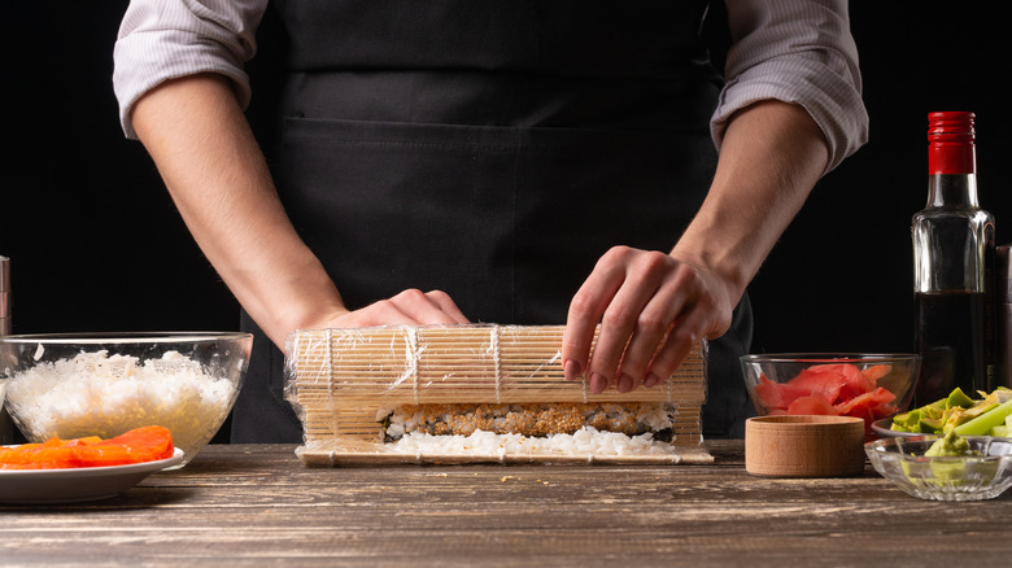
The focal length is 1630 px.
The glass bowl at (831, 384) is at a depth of 1.097 metres.
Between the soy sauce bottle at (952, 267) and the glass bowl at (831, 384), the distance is 0.138 metres.
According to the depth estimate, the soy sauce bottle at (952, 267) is 1.154 metres from the camera.
